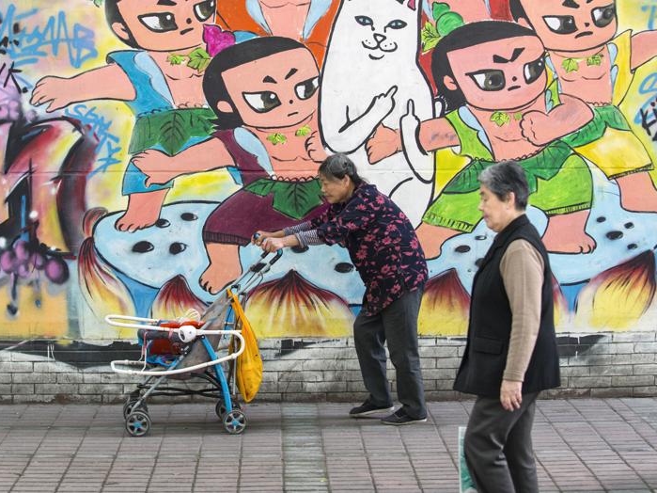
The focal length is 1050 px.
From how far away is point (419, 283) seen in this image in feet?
23.8

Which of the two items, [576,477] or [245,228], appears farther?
[245,228]

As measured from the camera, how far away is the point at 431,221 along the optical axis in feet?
25.6

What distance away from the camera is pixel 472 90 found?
7.77m

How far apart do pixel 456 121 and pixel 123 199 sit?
8.25ft

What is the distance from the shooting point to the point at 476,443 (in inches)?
195

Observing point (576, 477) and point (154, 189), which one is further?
point (154, 189)

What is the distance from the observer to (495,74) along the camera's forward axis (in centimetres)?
779

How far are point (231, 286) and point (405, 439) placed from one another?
156 centimetres

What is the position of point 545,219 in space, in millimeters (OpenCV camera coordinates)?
(1635, -202, 7893)

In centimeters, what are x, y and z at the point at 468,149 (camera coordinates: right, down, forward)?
(104, -72, 780)

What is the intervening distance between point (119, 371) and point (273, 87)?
2335 millimetres

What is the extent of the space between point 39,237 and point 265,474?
2.64 metres

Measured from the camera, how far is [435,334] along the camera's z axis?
312 inches

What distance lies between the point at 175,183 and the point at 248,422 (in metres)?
1.81

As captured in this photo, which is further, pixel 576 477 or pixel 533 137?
pixel 533 137

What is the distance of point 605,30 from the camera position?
7806 millimetres

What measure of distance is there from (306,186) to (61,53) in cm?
201

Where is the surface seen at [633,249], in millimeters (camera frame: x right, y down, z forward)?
(2315, 25, 7969)

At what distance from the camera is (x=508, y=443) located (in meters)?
5.11

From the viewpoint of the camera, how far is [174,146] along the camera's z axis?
7.65m
